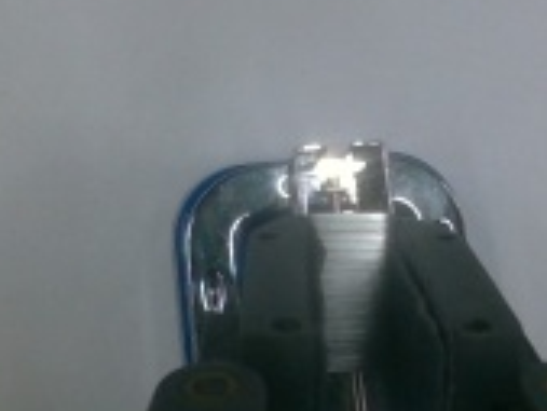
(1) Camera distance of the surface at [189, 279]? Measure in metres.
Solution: 0.130
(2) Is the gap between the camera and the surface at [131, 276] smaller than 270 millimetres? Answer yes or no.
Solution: yes
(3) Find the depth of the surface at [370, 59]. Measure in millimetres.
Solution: 157
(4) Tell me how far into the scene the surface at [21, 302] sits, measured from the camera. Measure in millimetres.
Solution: 144
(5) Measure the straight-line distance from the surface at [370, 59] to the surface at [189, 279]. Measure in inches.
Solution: 2.6
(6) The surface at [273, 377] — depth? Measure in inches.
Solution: 2.9
